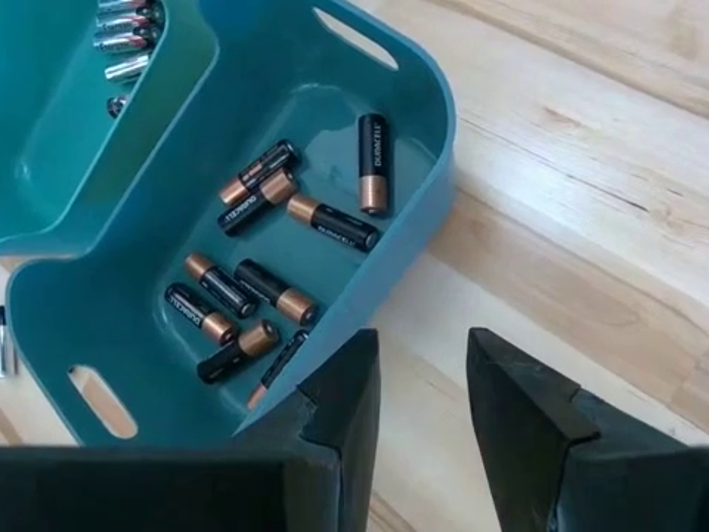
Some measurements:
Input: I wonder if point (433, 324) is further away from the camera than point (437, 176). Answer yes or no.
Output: Yes
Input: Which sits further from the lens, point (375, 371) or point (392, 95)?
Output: Point (392, 95) sits farther back.
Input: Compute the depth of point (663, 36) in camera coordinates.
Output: 8.1in from the camera.
